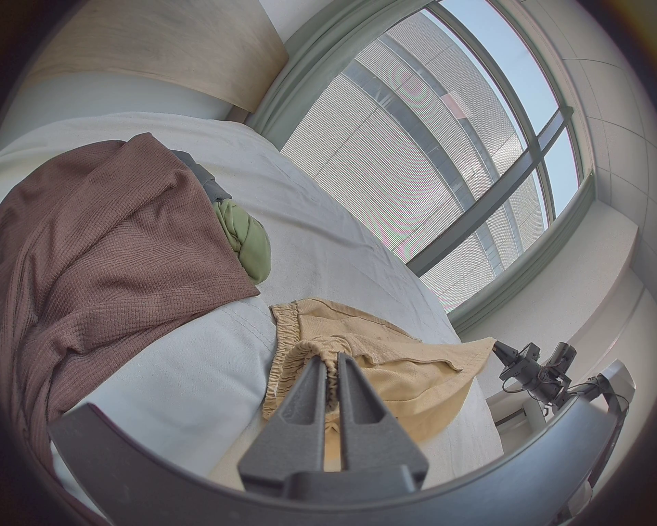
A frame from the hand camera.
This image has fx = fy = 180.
(1) Which is nearest the camera out of point (371,258) and point (188,218)? Reply in plain English.
Solution: I'd say point (188,218).
(2) Say how far point (468,339) is from point (428,192). Reply in plain English.
Solution: Around 1.624 m.
(3) I'm trying to tell which is farther from the camera, point (428,192) or point (173,216). Reply in plain English.
Solution: Point (428,192), I'd say.
